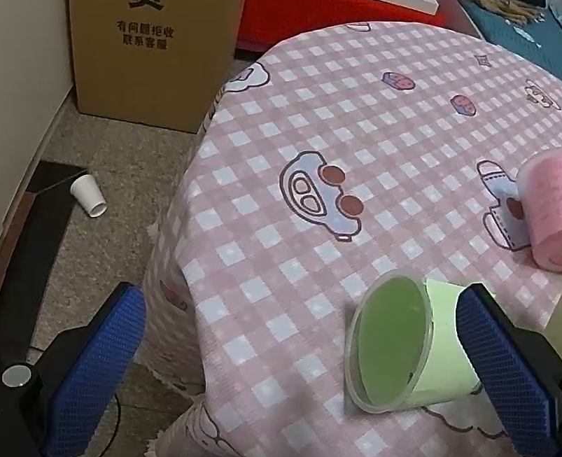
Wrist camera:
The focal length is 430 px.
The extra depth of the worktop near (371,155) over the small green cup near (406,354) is 12.9 cm.
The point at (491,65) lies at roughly 42.9 cm from the camera.
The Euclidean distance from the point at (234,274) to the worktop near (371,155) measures 13.8 cm.
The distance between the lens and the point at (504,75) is 42.2 cm.
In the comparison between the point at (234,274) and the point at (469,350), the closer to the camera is the point at (469,350).
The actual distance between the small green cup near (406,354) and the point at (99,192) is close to 102.3 cm.
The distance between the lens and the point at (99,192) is 103.9 cm.
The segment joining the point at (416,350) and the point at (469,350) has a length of 5.8 cm.
